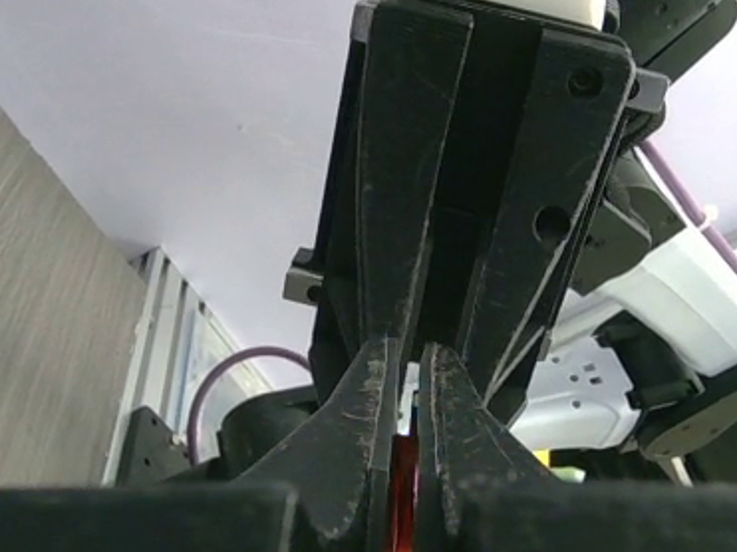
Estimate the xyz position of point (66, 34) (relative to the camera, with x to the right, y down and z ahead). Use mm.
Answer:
(-242, -194, 635)

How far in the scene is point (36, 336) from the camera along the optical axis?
0.513 meters

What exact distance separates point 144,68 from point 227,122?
0.082m

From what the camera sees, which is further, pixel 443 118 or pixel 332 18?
pixel 332 18

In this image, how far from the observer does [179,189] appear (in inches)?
28.68

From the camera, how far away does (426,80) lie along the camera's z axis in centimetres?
17.2

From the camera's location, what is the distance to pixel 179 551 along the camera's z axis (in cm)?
3.3

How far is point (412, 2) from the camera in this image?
172mm

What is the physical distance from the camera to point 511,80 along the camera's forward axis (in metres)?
0.175

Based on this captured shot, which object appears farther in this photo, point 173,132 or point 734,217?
point 734,217

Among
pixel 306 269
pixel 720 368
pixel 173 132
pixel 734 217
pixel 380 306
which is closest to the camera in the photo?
pixel 380 306

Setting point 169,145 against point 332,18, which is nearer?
point 332,18

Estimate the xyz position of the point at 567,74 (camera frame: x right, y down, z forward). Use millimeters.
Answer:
(44, -45, 169)

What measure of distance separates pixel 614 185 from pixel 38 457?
359mm

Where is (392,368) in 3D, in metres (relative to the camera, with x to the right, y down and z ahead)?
(0.004, 0.015, 0.127)

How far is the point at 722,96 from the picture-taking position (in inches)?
28.50

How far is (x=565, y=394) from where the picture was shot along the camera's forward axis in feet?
1.608

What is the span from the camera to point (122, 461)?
1.747 feet

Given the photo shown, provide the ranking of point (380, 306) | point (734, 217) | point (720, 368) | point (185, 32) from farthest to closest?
point (734, 217), point (185, 32), point (720, 368), point (380, 306)

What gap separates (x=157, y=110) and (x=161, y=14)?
83 mm

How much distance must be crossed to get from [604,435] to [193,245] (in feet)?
1.448

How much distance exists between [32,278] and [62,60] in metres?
0.209

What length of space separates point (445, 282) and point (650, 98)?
70mm
